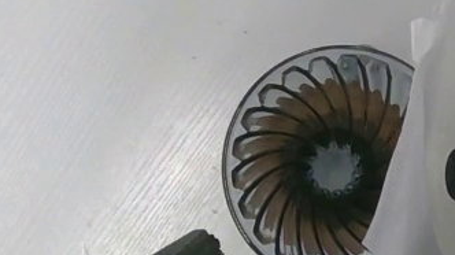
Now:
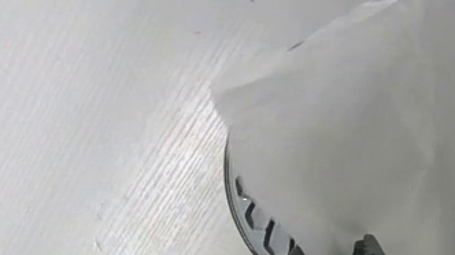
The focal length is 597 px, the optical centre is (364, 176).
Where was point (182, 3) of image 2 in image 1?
[181, 30]
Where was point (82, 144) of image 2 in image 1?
[78, 155]
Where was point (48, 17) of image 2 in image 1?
[55, 36]
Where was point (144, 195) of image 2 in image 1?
[134, 205]
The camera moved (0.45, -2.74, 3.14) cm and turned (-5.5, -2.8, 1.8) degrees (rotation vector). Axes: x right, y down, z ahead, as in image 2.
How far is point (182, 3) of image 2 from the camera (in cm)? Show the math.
In image 1: (181, 30)
Lens distortion: small
Without the rotation = (181, 30) rotated by (5.5, 2.8, -1.8) degrees = (202, -24)
Parallax in y = -24 − 3 = -27 px
Pixels from centre = -24 − 176 = -200 px
Depth = (focal length × move down − pixels from centre × move ahead) / parallax = (597 × (-2.74) − (-200) × 3.14) / (-27) = (-1635.78 − (-628)) / (-27) = -1007.78 / (-27) = 37.3 cm
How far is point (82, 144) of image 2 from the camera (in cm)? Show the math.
In image 1: (78, 155)
Lens distortion: small
Without the rotation = (78, 155) rotated by (5.5, 2.8, -1.8) degrees = (110, 107)
Parallax in y = 107 − 144 = -37 px
Pixels from centre = 107 − 176 = -69 px
Depth = (focal length × move down − pixels from centre × move ahead) / parallax = (597 × (-2.74) − (-69) × 3.14) / (-37) = (-1635.78 − (-216.66)) / (-37) = -1419.12 / (-37) = 38.4 cm
